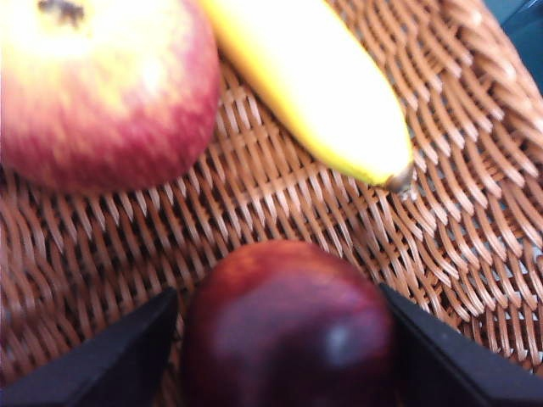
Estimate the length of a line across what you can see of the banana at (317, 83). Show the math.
Real span: about 3.7 cm
Edges: (276, 116), (362, 48)
Span in the image = sqrt((362 - 276)^2 + (116 - 48)^2) = 110 px
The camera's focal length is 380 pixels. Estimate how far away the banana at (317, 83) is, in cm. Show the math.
Depth = focal length * real span / span in the image = 380 * 3.7 / 110 = 12.8 cm
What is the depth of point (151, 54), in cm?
9.6
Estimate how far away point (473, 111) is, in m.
0.126
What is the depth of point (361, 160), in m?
0.124
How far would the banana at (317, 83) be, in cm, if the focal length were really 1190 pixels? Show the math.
Depth = focal length * real span / span in the image = 1190 * 3.7 / 110 = 40.0 cm
